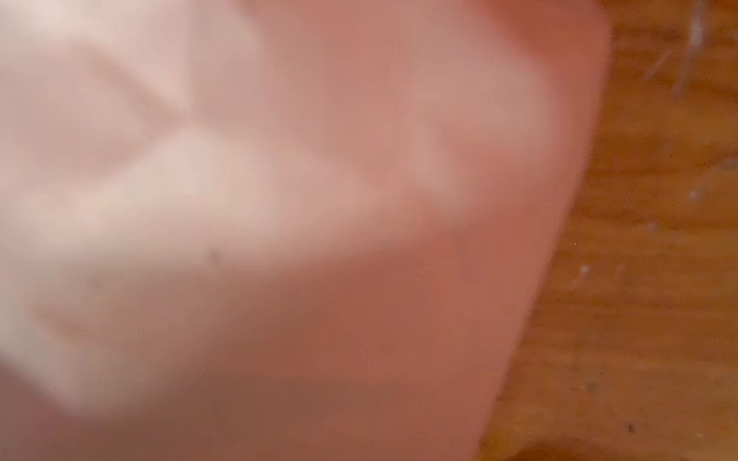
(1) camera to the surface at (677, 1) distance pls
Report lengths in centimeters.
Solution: 8.5 cm.
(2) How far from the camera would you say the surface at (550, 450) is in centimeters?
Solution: 10.4 cm.
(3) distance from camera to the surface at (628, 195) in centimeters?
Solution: 9.2 cm.
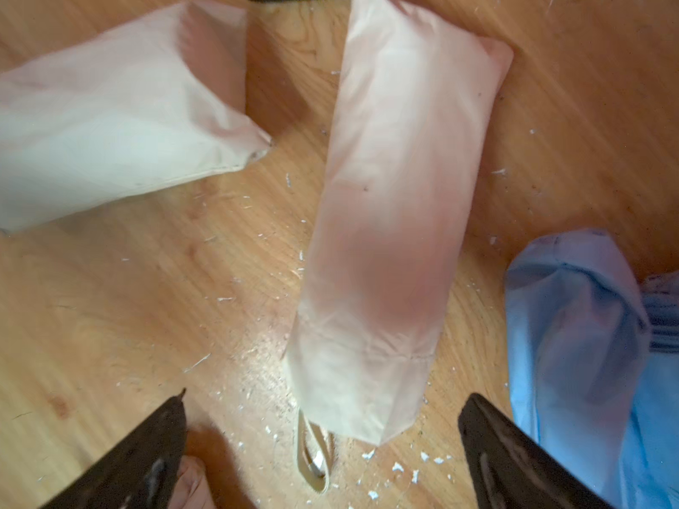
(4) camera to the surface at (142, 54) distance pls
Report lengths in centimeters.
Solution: 10.5 cm.
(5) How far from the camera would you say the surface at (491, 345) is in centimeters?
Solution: 15.8 cm.
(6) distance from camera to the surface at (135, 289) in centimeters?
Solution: 17.0 cm.
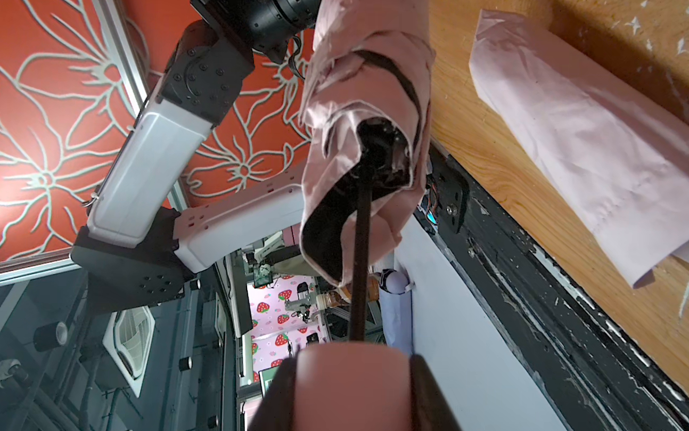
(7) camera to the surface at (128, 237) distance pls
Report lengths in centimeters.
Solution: 40.9 cm.
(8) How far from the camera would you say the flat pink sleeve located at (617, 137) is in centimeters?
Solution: 16.8 cm.
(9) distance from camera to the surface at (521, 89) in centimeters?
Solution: 21.3 cm.
